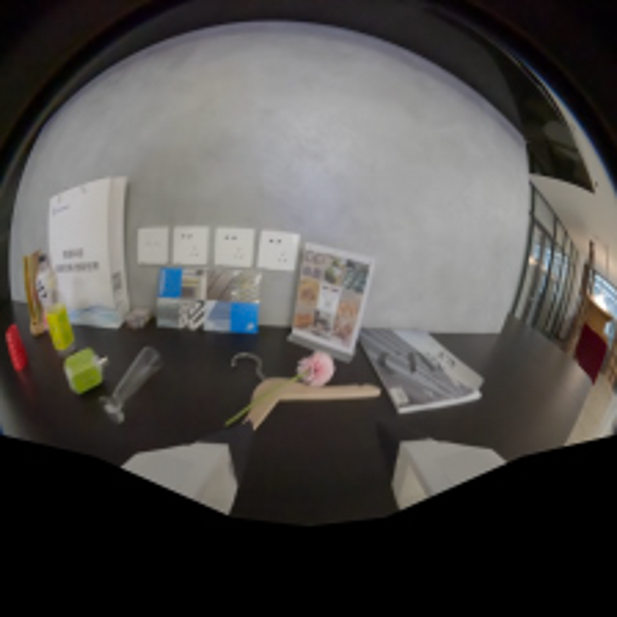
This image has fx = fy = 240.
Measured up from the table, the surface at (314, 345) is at 0.0 centimeters.
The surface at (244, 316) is 3.5 centimeters above the table.
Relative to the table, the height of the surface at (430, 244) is 26.1 centimeters.
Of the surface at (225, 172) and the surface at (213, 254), the surface at (213, 254) is lower.
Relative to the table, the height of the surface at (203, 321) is 1.9 centimeters.
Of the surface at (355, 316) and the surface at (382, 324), the surface at (382, 324) is lower.
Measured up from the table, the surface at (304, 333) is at 1.7 centimeters.
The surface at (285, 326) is 0.0 centimeters above the table.
